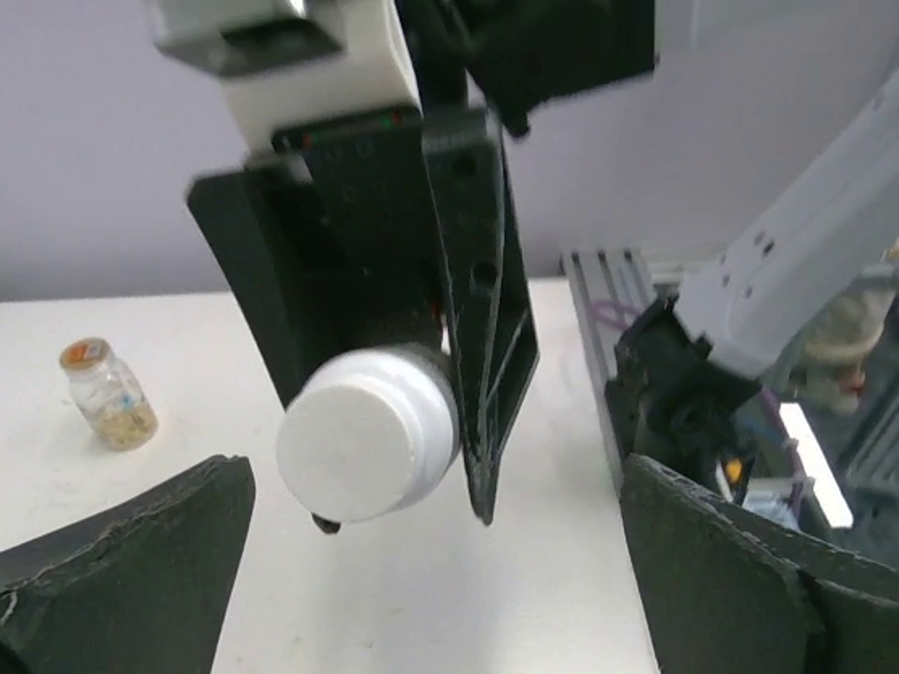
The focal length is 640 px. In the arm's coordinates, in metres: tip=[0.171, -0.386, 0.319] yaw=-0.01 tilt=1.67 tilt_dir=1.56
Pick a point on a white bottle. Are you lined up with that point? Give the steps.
White bottle: pixel (369, 437)
Spot straight below the gripper: below the image
Error right in the image ≈ -0.017 m
Error up in the image ≈ 0.018 m
Image right, in the arm's axes = (cos(yaw), sin(yaw)) = (cos(-0.01), sin(-0.01)) = (1.000, -0.010)
Image up, in the arm's axes = (-sin(yaw), cos(yaw)) = (0.010, 1.000)
Move = error right × image right + error up × image up = -0.017 × (1.000, -0.010) + 0.018 × (0.010, 1.000) = (-0.017, 0.018) m
Target = tip + move = (0.171, -0.386) + (-0.017, 0.018) = (0.154, -0.368) m
Distance to move = √((-0.017)² + 0.018²) = 0.025 m
Lined up (within 0.02 m)? 0.025 ≥ 0.02, so no
